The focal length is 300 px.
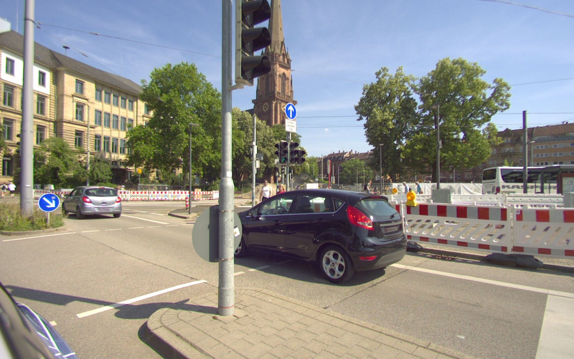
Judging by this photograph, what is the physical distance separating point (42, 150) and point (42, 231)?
131ft

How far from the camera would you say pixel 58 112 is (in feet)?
155

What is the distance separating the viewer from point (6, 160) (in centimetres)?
3993

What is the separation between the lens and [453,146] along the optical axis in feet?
143

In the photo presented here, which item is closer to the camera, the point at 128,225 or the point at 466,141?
the point at 128,225

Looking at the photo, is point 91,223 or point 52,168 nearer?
point 91,223

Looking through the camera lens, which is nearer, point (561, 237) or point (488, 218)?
point (488, 218)

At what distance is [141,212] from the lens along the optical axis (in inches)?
709

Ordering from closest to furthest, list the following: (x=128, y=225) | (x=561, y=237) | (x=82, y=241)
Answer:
(x=82, y=241), (x=561, y=237), (x=128, y=225)

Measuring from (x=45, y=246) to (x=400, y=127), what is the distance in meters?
46.2

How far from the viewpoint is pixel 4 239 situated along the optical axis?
27.1 ft

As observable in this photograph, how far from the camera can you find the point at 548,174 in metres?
21.9

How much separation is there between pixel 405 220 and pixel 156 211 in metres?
18.1

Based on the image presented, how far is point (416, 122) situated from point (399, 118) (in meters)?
4.83

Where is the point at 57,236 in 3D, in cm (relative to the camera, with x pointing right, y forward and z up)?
(-671, 871, -161)

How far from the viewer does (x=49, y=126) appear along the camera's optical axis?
46283mm

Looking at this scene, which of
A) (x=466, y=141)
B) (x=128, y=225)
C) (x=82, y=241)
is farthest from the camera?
(x=466, y=141)

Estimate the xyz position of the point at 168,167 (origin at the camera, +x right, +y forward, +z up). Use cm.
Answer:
(-2172, 5467, 213)

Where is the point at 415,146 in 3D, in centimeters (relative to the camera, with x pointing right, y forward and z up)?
(1819, 4274, 457)

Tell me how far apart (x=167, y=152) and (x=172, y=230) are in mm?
37572

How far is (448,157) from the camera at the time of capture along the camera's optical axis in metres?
43.0

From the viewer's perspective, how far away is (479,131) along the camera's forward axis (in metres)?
45.2

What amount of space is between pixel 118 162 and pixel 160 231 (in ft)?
179
